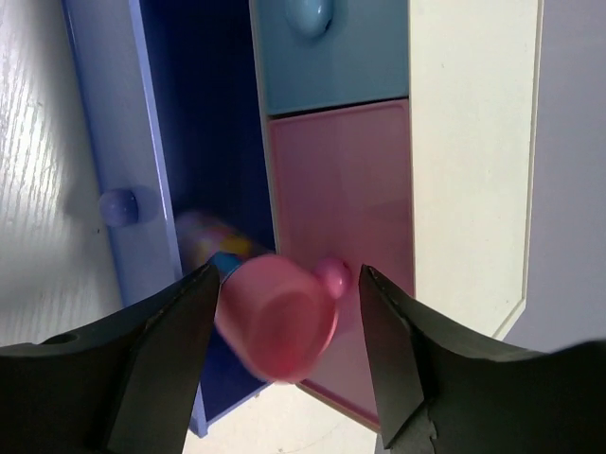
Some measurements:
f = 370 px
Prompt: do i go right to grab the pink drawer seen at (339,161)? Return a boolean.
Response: true

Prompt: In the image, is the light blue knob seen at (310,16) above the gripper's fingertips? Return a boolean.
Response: true

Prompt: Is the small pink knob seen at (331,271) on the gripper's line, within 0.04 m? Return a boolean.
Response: true

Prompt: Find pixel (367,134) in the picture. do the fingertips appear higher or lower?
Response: lower

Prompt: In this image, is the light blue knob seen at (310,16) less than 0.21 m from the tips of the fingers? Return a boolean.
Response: true

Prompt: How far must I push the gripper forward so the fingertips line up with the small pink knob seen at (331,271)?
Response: 0.009 m

